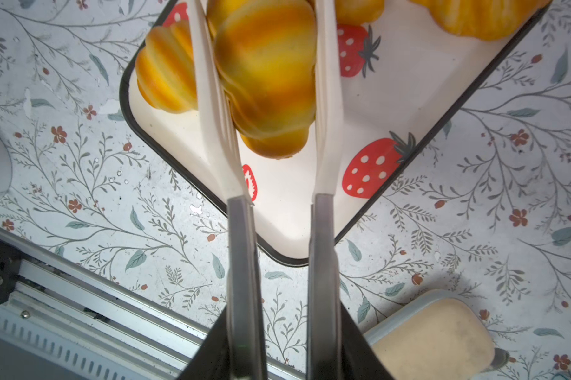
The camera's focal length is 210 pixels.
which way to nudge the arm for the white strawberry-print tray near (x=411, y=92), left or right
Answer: right
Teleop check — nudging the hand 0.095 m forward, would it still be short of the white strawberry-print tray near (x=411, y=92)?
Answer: Yes
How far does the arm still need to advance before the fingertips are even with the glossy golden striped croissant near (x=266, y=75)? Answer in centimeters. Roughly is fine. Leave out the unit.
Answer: 4
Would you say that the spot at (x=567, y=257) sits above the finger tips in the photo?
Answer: Yes
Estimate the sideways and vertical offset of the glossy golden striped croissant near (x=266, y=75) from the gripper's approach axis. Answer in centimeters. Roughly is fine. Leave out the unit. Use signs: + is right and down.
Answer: [-1, -9]
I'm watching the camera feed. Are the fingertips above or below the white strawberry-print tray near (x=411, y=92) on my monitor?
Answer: Below
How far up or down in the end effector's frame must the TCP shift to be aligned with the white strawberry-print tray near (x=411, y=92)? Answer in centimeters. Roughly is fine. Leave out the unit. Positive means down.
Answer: -7
